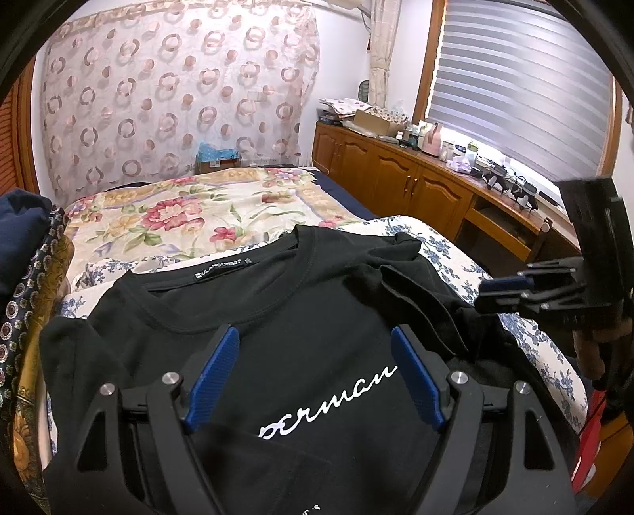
Give the depth of the bed at pixel (190, 214) relative to the camera. Report lengths in metres. Digits only. Answer: 0.834
Give the depth of pixel (507, 150) relative to the camera. Report lengths in metres. Digits only. Answer: 1.062
Give the depth of pixel (267, 211) relative to the camera. Report lengths in metres. Digits only. Answer: 0.923
